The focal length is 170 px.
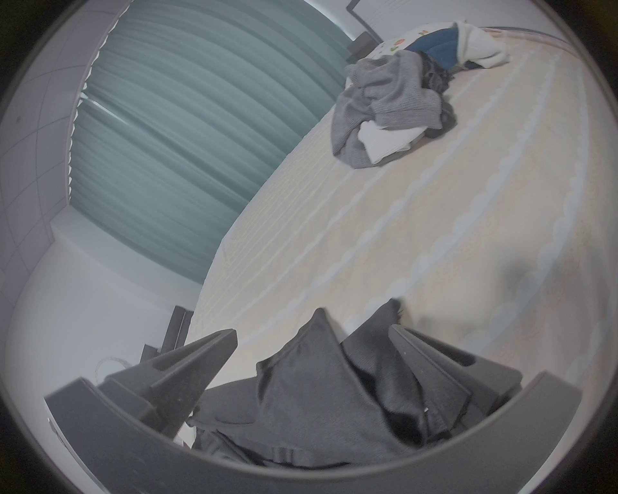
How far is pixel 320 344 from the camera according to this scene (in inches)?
6.20

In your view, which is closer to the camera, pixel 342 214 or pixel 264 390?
pixel 264 390

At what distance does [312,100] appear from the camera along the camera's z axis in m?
1.047

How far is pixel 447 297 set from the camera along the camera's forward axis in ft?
0.336

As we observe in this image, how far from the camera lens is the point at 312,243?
28.1 centimetres

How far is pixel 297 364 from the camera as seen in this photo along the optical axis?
0.529ft

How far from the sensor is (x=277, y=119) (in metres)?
1.112

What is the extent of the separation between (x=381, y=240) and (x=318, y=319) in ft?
0.372

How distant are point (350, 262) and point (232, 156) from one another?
59.19 inches

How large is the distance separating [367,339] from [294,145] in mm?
1490

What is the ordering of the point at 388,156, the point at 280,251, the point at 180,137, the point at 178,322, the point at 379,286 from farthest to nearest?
the point at 178,322 > the point at 180,137 > the point at 280,251 > the point at 388,156 > the point at 379,286

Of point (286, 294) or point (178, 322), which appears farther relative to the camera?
point (178, 322)

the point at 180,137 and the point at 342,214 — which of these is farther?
the point at 180,137

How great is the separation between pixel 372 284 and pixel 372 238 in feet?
0.186

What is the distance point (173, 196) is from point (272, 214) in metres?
1.553

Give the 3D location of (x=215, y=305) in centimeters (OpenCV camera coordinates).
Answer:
(-35.6, 22.3, 57.0)

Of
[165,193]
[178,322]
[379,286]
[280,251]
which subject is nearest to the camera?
[379,286]

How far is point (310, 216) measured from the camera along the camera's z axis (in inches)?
13.14

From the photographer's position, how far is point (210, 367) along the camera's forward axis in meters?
0.061

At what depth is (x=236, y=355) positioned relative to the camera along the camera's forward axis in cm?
28.6

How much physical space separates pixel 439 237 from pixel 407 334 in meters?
0.103

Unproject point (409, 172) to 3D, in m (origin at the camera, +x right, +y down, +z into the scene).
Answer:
(0.132, -0.098, 0.187)

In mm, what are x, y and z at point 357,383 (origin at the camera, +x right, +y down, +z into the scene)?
(37, 102, 101)
